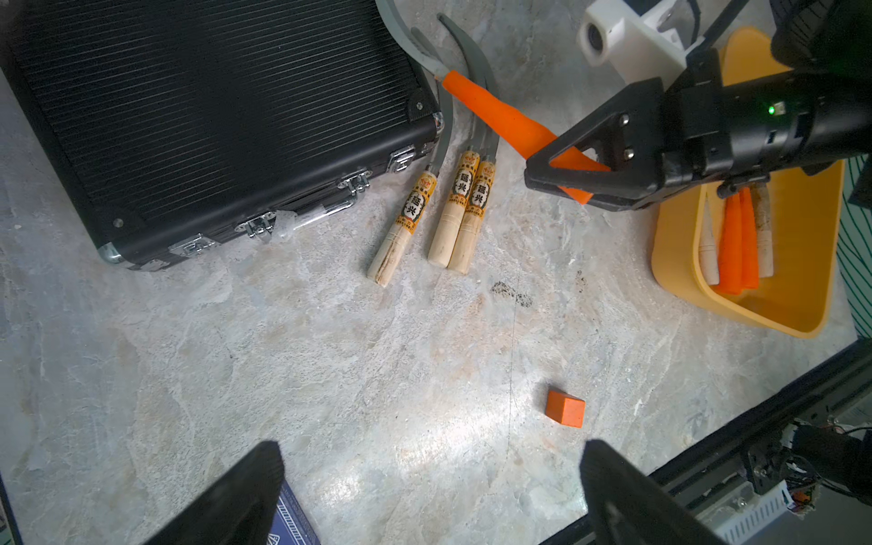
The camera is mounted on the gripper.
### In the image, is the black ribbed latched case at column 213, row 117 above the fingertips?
yes

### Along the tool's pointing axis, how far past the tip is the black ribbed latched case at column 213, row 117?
20.9 cm

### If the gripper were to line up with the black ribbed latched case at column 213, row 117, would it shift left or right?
left

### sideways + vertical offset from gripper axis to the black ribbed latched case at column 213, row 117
left 17.3 cm, up 8.5 cm

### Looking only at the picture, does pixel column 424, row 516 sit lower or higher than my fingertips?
lower

